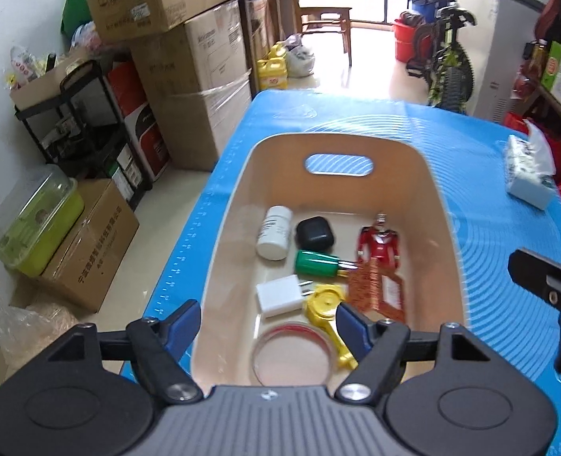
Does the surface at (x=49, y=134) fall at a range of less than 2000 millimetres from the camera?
Yes

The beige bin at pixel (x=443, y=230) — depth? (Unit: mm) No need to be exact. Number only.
251

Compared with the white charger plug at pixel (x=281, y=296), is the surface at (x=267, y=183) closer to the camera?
No

